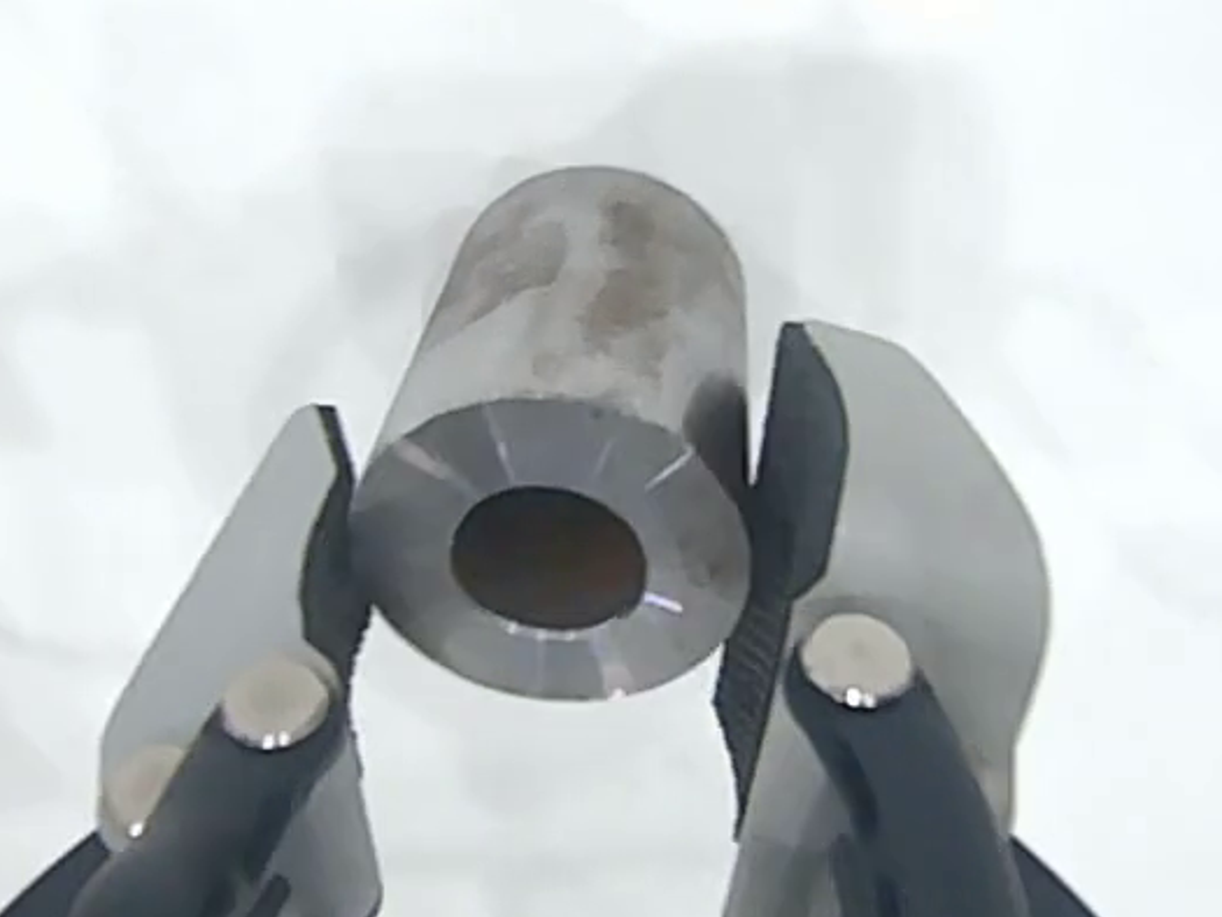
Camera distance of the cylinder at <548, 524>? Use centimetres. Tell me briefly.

The z-distance from the camera to the cylinder at <548, 524> is 10.6cm.

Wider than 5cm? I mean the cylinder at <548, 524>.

no

